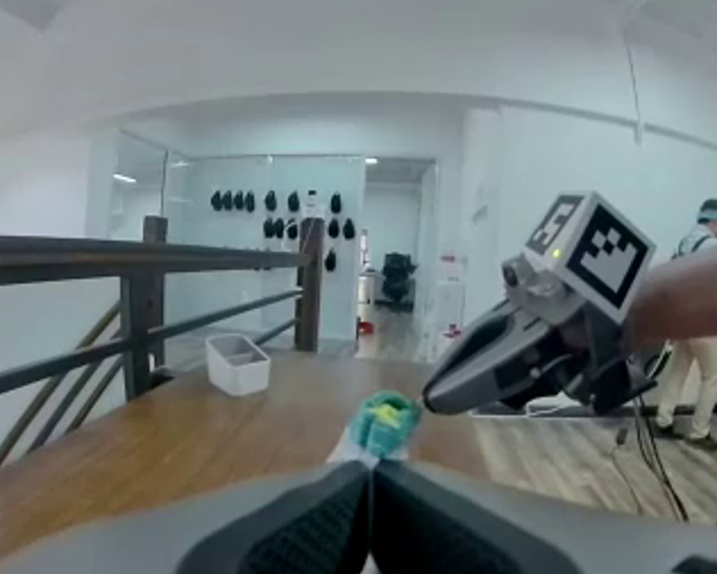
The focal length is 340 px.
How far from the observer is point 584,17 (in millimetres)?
1911

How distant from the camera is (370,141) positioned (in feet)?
13.13

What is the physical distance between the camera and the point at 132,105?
2.46m

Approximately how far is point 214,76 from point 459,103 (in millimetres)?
1883

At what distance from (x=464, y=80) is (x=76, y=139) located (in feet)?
12.03

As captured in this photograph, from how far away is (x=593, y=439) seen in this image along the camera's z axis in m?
1.79

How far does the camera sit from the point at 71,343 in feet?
6.21

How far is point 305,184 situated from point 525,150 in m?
2.87

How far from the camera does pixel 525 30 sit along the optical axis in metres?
1.99

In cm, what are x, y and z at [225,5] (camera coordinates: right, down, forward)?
(-112.1, -236.7, 229.4)

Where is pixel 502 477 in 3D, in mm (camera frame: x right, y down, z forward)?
(721, 960, 1499)

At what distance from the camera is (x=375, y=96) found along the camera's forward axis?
2.24 metres

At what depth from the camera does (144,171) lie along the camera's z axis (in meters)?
3.96

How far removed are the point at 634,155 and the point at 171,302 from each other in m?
5.34

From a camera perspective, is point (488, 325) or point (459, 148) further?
point (459, 148)

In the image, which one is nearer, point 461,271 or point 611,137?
point 611,137

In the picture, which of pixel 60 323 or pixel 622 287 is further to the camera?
pixel 60 323

